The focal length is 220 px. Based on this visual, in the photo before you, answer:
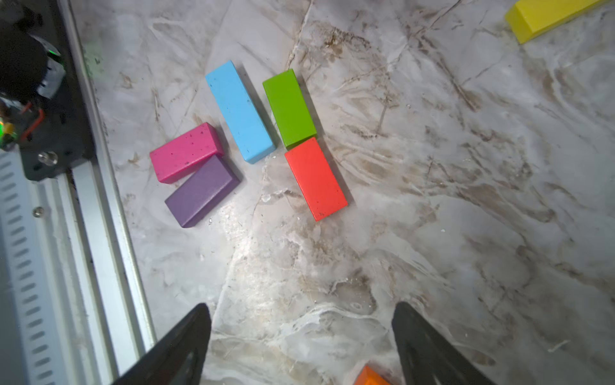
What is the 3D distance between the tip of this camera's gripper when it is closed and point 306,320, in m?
0.100

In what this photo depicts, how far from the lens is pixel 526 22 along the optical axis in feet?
0.569

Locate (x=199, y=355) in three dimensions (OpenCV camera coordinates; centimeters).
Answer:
(-4.1, 6.1, 8.6)

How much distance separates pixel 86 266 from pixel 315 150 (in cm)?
24.1

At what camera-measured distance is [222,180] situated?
0.610 feet

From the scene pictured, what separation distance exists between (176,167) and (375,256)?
18.8 centimetres

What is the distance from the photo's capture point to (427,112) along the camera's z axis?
18.8 cm

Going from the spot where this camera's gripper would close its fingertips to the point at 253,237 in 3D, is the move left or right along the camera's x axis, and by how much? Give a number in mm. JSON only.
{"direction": "left", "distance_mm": 45}

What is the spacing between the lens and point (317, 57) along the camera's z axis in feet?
0.667

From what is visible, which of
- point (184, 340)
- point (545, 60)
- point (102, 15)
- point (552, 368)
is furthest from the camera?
point (102, 15)

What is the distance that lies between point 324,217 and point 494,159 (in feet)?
0.485

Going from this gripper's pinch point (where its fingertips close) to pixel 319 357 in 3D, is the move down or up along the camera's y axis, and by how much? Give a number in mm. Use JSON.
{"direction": "down", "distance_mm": 77}

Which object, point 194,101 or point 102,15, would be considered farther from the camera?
point 102,15

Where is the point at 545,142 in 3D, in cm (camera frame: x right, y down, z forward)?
(19.8, -3.7, 17.6)

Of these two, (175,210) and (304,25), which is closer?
(175,210)

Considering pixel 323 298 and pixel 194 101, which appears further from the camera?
pixel 194 101

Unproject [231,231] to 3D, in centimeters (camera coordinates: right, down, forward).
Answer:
(-6.5, 3.4, 19.6)

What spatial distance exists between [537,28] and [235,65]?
256mm

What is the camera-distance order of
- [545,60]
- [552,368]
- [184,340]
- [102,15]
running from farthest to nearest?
[102,15] > [545,60] > [552,368] > [184,340]

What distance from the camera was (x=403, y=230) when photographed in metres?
0.181

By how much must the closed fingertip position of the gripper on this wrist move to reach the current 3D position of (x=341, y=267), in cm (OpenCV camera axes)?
(3.2, 1.0, 8.8)

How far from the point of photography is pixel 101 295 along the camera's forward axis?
7.99 inches

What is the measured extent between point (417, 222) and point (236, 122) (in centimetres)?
17.4

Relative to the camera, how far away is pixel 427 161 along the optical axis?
0.603ft

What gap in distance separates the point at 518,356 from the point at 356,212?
0.510 ft

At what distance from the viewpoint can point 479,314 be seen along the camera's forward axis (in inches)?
6.64

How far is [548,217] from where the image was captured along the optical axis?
17.0cm
